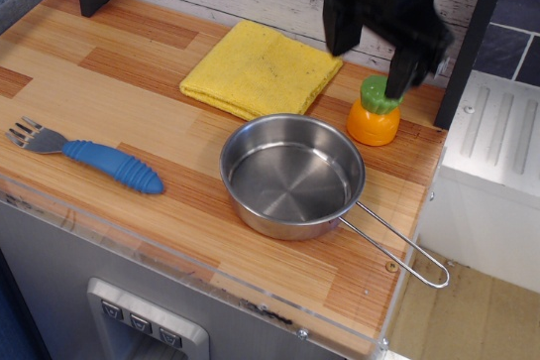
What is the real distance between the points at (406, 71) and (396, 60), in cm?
0.9
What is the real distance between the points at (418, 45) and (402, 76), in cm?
2.4
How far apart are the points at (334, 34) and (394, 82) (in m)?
0.057
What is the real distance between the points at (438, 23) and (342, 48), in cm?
8.7
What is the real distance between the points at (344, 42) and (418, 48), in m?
0.074
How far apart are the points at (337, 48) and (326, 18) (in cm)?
2.6
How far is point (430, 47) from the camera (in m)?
0.366
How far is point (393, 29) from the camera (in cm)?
38.6
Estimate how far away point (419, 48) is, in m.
0.368
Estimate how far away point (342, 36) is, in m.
0.426
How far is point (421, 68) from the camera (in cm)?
37.9
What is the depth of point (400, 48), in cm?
38.3
